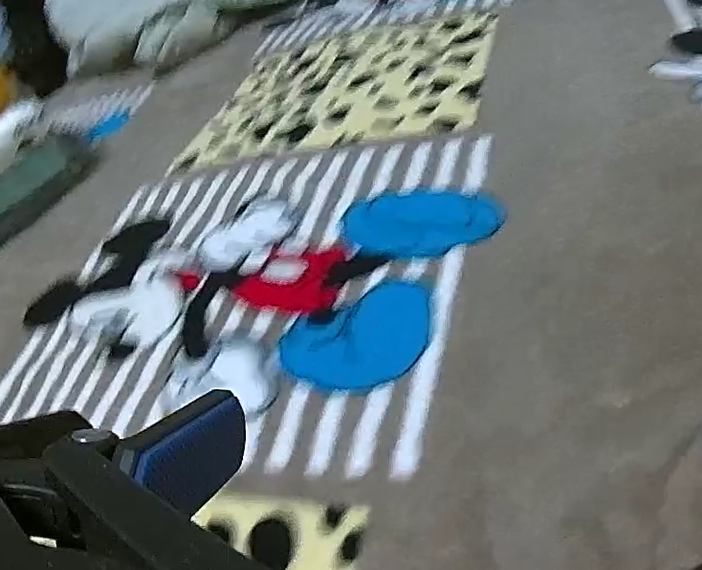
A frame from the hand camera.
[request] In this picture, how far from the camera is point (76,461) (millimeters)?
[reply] 88 millimeters, roughly.
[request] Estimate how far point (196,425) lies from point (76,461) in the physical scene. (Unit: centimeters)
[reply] ~3.2 centimeters
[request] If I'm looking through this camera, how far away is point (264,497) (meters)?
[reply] Roughly 0.343 meters.
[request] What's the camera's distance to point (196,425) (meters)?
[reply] 0.118 meters, roughly.
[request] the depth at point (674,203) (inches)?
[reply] Close to 15.3 inches.
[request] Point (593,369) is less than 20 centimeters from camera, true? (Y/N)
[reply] N.
